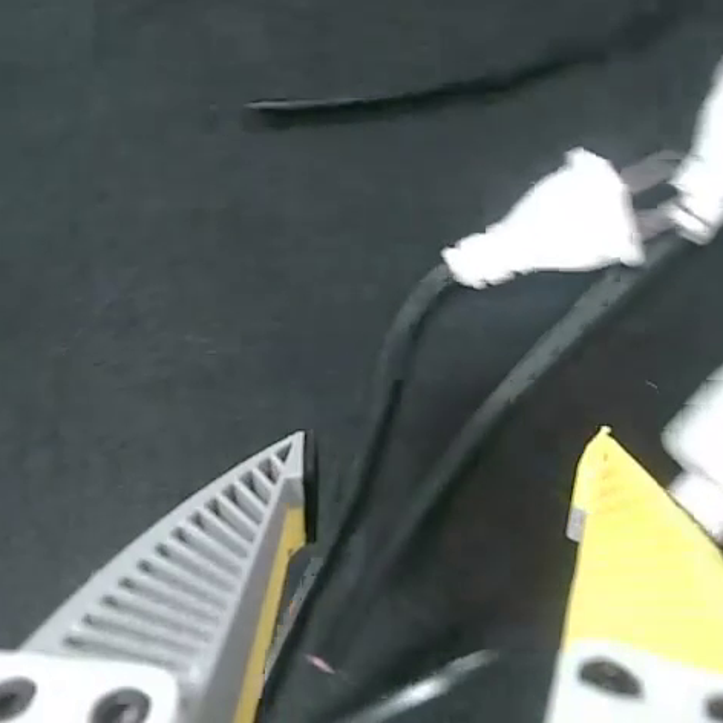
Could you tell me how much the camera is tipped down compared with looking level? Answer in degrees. 84
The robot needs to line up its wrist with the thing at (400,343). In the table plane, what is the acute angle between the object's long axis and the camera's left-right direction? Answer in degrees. 67
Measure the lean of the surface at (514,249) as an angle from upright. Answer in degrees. 64
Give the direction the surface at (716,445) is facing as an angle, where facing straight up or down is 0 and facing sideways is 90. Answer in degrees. 26
